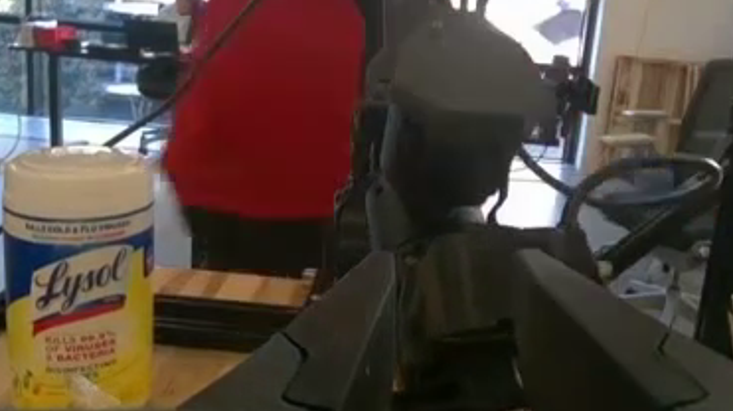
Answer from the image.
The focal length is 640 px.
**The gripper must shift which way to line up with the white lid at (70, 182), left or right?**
left

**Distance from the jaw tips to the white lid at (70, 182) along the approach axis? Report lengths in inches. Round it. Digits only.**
13

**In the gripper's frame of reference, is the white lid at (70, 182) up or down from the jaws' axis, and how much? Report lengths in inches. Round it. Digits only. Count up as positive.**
-5

